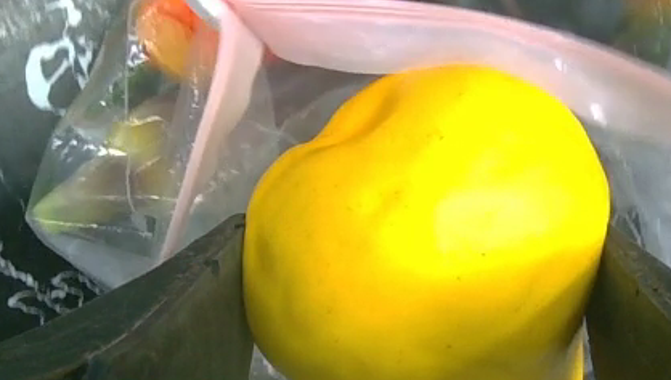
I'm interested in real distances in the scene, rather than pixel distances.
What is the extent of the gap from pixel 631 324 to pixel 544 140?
0.03 meters

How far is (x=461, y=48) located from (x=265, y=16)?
4.1 cm

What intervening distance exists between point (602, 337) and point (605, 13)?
10.5 centimetres

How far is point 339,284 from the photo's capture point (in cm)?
11.0

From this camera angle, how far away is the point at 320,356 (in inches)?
4.52

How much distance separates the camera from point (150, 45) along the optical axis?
0.18 m

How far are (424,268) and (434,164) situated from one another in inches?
0.67

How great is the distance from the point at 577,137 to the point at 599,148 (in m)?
0.03

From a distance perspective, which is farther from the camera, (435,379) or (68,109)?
(68,109)

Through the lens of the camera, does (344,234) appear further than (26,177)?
No

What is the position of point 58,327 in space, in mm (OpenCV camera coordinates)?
(-35, 17, 95)

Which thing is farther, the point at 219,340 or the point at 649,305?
the point at 219,340

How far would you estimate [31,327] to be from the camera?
23.3 cm

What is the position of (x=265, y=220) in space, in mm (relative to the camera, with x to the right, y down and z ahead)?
(-11, 5, 123)

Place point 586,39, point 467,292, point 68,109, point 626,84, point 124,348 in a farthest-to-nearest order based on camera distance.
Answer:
point 68,109 > point 586,39 > point 626,84 > point 467,292 > point 124,348

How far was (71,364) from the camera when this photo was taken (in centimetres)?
7.9

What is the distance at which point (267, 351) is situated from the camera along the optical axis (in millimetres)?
126

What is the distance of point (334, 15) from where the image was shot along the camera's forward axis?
14.2 cm

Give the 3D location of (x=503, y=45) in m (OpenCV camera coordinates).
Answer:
(0.034, -0.030, 0.138)

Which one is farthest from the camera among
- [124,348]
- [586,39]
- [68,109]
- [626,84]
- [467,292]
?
[68,109]

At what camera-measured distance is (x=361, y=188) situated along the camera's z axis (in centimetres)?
11.3

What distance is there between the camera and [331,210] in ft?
0.37

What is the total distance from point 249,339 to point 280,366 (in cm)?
1.9
